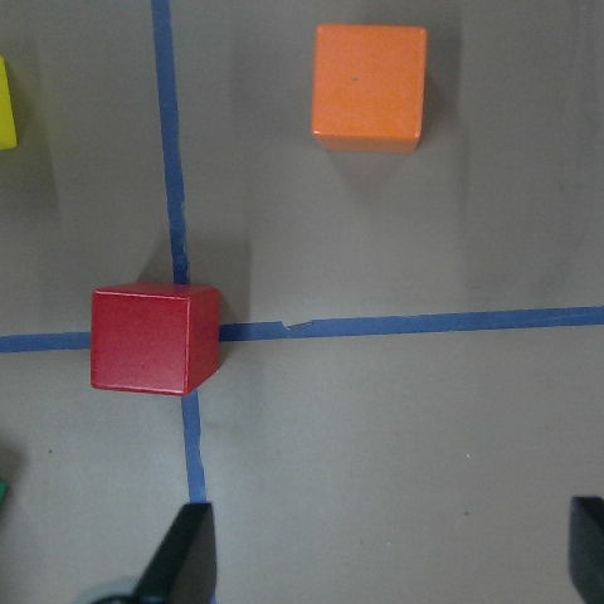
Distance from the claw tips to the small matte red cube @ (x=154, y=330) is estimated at 0.161 m.
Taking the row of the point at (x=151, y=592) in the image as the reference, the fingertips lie above it.
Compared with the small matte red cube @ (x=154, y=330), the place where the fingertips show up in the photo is lower.
